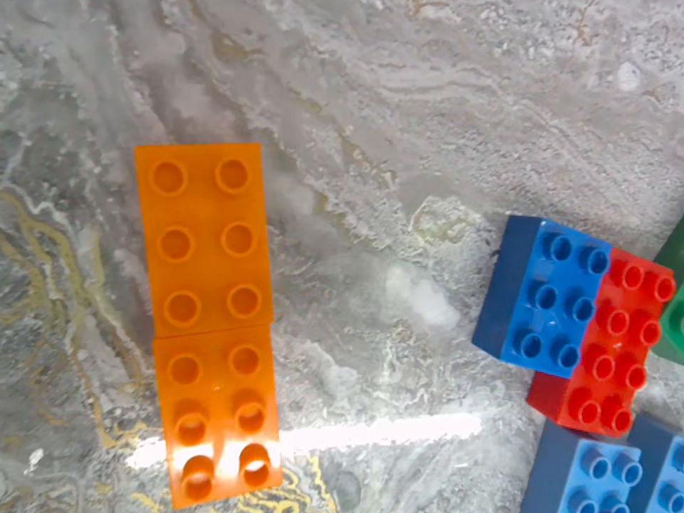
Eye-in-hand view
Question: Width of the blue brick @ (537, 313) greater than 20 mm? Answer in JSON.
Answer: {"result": true}

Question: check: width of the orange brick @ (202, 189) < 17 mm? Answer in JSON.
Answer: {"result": false}

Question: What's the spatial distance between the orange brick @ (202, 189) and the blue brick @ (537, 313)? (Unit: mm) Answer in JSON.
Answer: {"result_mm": 114}

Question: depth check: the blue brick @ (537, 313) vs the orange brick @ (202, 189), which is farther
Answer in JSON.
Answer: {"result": "blue brick"}

